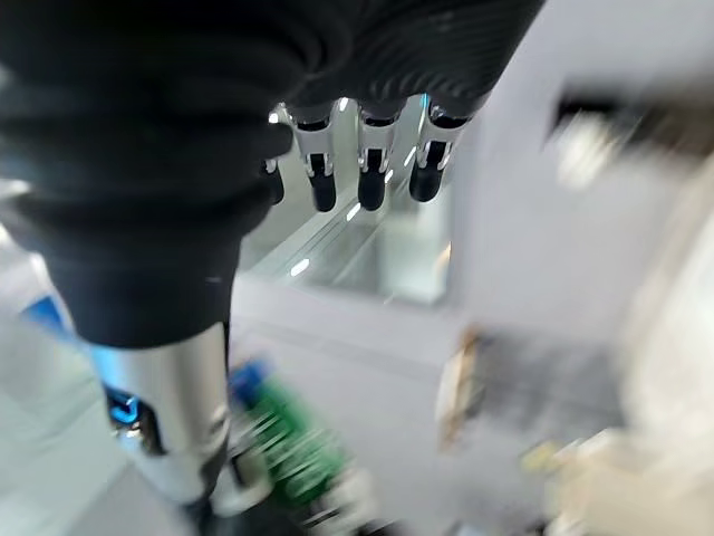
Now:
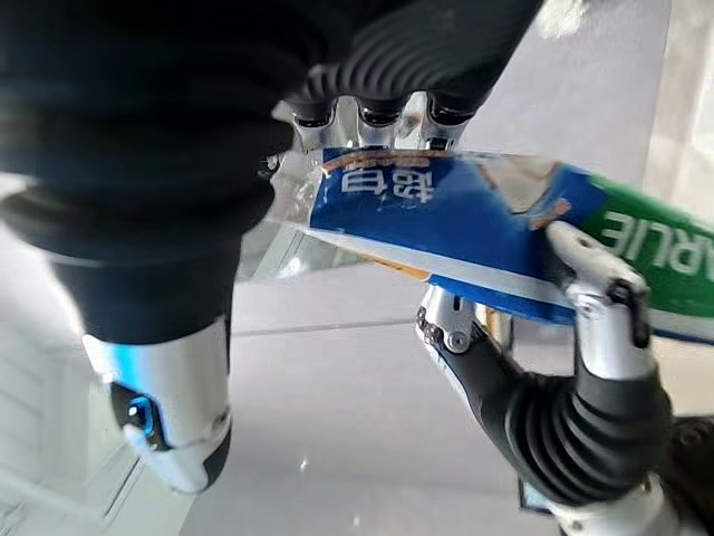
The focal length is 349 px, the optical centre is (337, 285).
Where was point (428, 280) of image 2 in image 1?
moved
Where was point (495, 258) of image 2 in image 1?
moved
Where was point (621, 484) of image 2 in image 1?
out of view
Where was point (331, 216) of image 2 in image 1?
moved
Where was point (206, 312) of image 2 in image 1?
on the gripper
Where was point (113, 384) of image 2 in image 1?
on the gripper
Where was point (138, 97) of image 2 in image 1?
on the gripper
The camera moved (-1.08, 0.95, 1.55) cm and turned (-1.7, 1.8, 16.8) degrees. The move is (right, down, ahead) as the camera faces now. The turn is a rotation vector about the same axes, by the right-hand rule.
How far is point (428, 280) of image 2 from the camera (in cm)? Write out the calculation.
Same point in image 1: it moved, so can't triangulate
Estimated depth ≈ 13.9 cm
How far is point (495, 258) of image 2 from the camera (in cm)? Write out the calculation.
Same point in image 1: it moved, so can't triangulate
Estimated depth ≈ 13.1 cm
